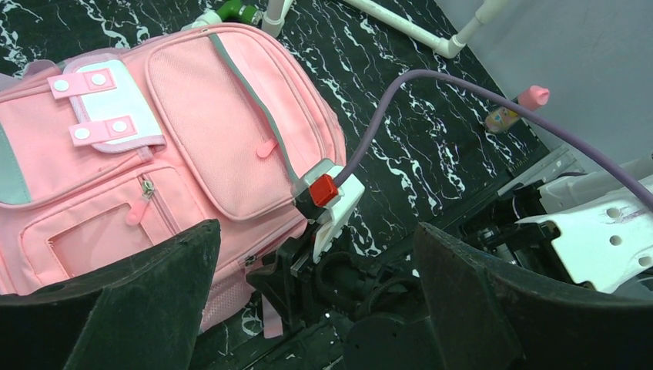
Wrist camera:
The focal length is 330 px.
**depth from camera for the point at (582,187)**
43 cm.

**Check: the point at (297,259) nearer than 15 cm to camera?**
No.

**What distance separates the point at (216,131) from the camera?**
37 cm.

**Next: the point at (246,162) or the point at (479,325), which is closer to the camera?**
The point at (479,325).

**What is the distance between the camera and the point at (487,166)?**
69 cm.

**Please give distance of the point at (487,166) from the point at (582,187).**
26 cm.

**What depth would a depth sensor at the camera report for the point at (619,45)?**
61 cm.

